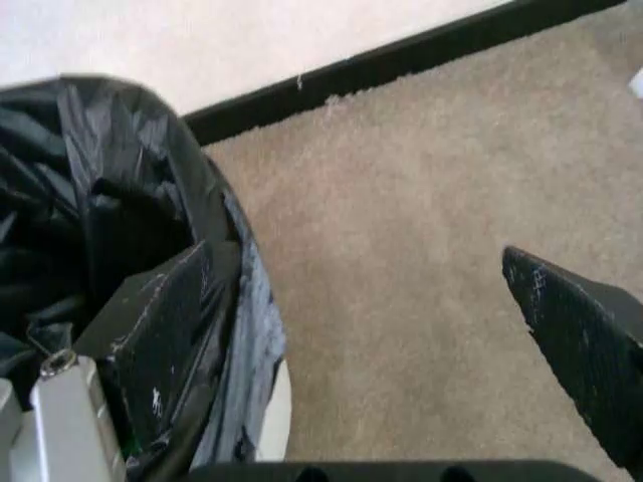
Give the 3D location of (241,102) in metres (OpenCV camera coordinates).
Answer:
(-0.116, -0.163, 0.503)

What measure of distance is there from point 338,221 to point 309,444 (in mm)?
213

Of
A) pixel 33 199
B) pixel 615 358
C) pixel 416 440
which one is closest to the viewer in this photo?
pixel 615 358

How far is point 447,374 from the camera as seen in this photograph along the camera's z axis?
36.4 centimetres

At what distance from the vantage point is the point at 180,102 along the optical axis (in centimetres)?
49.2

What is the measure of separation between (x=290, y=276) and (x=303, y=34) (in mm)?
246

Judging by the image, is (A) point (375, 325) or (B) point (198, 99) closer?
(A) point (375, 325)

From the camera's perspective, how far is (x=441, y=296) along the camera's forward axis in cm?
39.4

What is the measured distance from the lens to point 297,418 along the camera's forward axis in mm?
372

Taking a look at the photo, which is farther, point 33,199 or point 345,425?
point 345,425

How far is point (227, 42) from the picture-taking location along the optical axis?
433 millimetres

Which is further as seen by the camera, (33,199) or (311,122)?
(311,122)

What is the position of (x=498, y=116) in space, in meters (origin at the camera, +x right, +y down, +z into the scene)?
(0.264, -0.138, 0.469)

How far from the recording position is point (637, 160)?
1.362 ft

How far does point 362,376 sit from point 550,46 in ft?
1.56

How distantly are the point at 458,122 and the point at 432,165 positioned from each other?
0.07 meters

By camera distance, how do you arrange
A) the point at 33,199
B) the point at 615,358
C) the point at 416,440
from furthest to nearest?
the point at 416,440 → the point at 33,199 → the point at 615,358

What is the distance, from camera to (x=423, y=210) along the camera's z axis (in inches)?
17.16

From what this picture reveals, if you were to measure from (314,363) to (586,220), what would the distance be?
14.20 inches

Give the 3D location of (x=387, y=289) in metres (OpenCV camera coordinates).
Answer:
(0.088, 0.043, 0.407)

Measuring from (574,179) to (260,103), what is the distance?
0.44 meters

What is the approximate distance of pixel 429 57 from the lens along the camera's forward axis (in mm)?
495

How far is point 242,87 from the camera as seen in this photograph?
0.49 m
